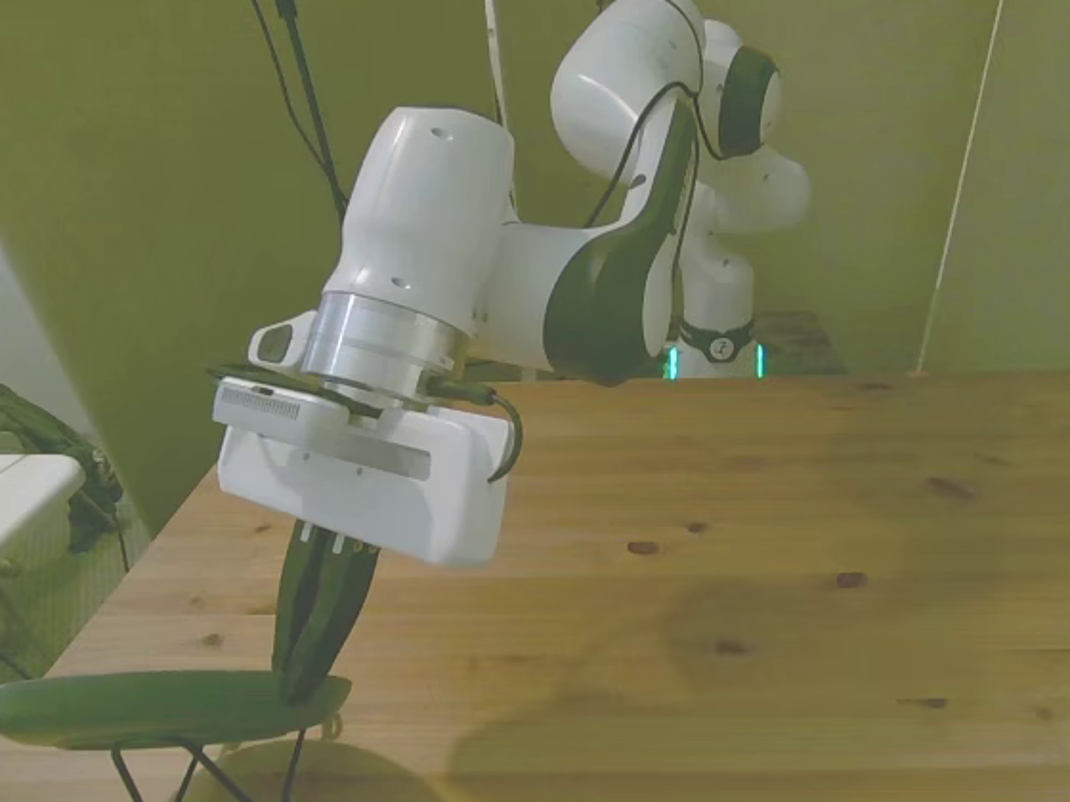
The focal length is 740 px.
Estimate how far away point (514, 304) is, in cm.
45.9
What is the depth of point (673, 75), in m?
0.600
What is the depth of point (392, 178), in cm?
39.5
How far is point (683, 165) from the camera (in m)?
0.527
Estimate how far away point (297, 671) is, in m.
0.399
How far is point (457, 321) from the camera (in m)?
0.410
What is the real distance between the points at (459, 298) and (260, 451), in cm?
15.2
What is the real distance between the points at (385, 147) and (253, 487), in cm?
20.9
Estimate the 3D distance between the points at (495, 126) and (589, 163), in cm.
20.7
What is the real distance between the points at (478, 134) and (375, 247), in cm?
8.6
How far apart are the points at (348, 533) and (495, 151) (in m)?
0.227
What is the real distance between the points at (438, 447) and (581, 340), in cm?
11.8
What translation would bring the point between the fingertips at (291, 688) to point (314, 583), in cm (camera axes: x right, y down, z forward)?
1.6, -6.0, -0.7
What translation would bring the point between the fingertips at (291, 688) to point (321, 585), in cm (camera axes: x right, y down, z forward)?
2.1, -5.9, -1.0
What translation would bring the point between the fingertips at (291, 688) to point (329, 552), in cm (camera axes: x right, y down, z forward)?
2.4, -7.7, -0.8
